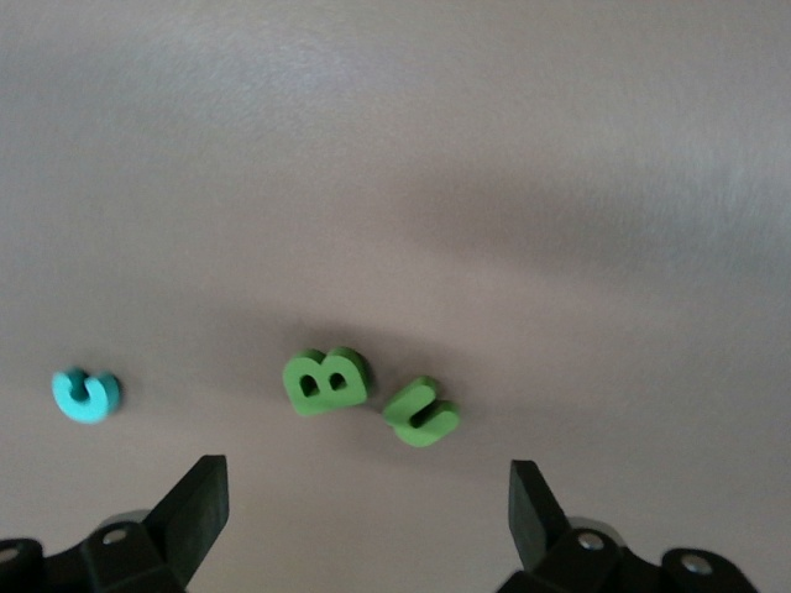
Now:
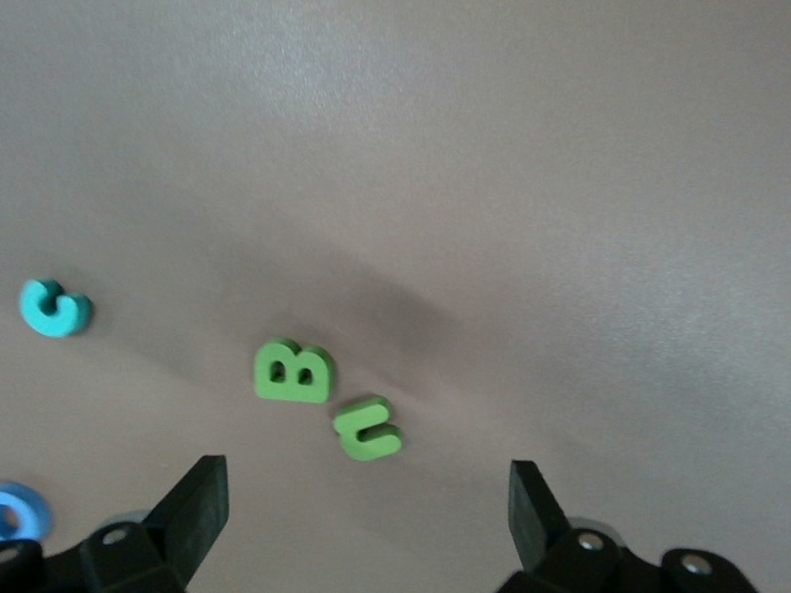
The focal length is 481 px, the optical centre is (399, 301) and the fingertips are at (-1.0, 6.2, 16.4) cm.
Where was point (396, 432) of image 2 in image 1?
[450, 407]
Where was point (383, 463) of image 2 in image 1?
[445, 444]
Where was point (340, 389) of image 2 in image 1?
[379, 382]
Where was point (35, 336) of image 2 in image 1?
[77, 426]
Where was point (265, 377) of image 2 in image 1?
[299, 394]
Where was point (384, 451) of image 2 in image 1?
[443, 430]
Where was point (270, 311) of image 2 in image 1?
[284, 329]
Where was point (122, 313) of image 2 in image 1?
[148, 377]
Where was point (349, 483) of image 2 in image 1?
[411, 474]
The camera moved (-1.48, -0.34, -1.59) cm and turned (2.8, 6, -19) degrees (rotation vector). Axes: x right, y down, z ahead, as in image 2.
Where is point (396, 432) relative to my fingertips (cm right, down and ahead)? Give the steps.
In image 1: (450, 407)
Lens distortion: small
Without the rotation = (450, 407) rotated by (-2.8, -6, 19) degrees = (359, 434)
Shift in x = 359 − 396 = -37 px
Pixels from centre = 359 − 399 = -40 px
Depth = (focal length × move right − pixels from centre × move ahead) ÷ shift = (481 × (-1.48) − (-40) × (-1.59)) ÷ (-37) = (-711.88 − 63.6) ÷ (-37) = -775.48 ÷ (-37) = 21.0 cm
Right of the camera = (x − centre x) × depth ÷ focal length = (396 − 399) × 21.0 ÷ 481 = -0.1 cm
Down from the camera = (y − centre y) × depth ÷ focal length = (432 − 301) × 21.0 ÷ 481 = 5.7 cm
From the fingertips = (right, down, depth) − fingertips = (-0.1, 5.7, 21.0) − (-1.0, 6.2, 16.4) = (0.9, -0.5, 4.6) cm
Would the fingertips close on that exact spot? no
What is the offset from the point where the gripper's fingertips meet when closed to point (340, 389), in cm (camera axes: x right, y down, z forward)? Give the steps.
In image 1: (379, 382)
Lens distortion: small
Without the rotation = (379, 382) rotated by (-2.8, -6, 19) degrees = (299, 388)
Shift in x = 299 − 340 = -41 px
Pixels from centre = 299 − 399 = -100 px
Depth = (focal length × move right − pixels from centre × move ahead) ÷ shift = (481 × (-1.48) − (-100) × (-1.59)) ÷ (-41) = (-711.88 − 159) ÷ (-41) = -870.88 ÷ (-41) = 21.2 cm
Right of the camera = (x − centre x) × depth ÷ focal length = (340 − 399) × 21.2 ÷ 481 = -2.6 cm
Down from the camera = (y − centre y) × depth ÷ focal length = (389 − 301) × 21.2 ÷ 481 = 3.9 cm
From the fingertips = (right, down, depth) − fingertips = (-2.6, 3.9, 21.2) − (-1.0, 6.2, 16.4) = (-1.6, -2.3, 4.8) cm
Would the fingertips close on that exact spot? no
